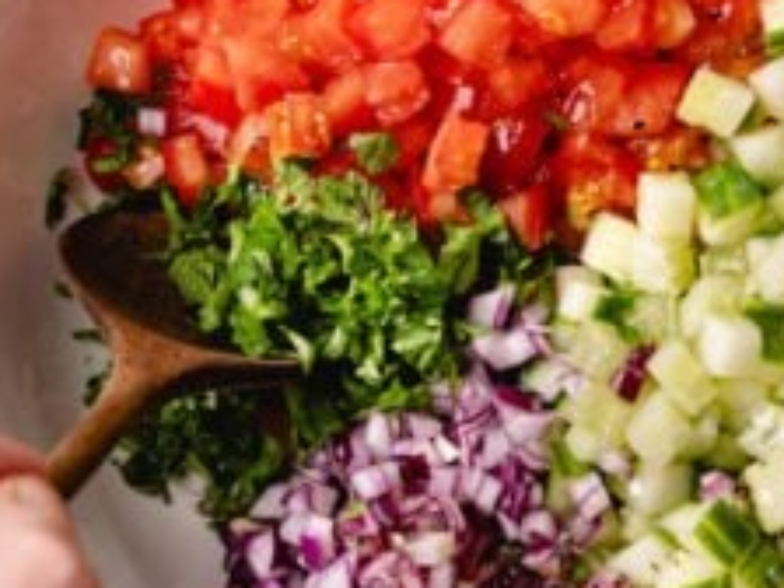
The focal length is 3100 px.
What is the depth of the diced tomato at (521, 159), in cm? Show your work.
Opposite edges: (516, 114), (502, 197)
Actual size ≈ 2.0 cm
Size in pixels = √((516 − 502)² + (197 − 114)²) = 84 px
Distance from the camera = focal length × actual size / size in pixels = 3100 × 2.0 / 84 = 73.8 cm
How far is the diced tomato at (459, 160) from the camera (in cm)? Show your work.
Opposite edges: (457, 113), (436, 198)
Actual size ≈ 2.0 cm
Size in pixels = √((457 − 436)² + (198 − 113)²) = 88 px
Distance from the camera = focal length × actual size / size in pixels = 3100 × 2.0 / 88 = 70.5 cm
